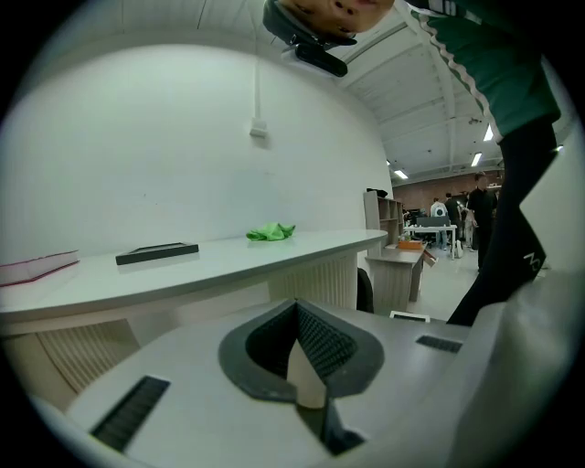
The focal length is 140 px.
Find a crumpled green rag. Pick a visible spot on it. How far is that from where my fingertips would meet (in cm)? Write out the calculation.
Where the fingertips would meet: pixel (302, 295), depth ~ 11.0 cm
Crumpled green rag: pixel (271, 231), depth ~ 35.1 cm
Forward = object depth - fingertip depth = 35.1 - 11.0 = 24.1 cm
Right of the fingertips ~ -6.4 cm
Down from the fingertips ~ -5.5 cm
Total distance = sqrt(forward**2 + right**2 + down**2) = sqrt(24.1**2 + (-6.4)**2 + (-5.5)**2) = 25.5 cm
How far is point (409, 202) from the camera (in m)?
4.495
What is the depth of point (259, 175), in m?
0.643
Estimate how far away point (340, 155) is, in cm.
99.3
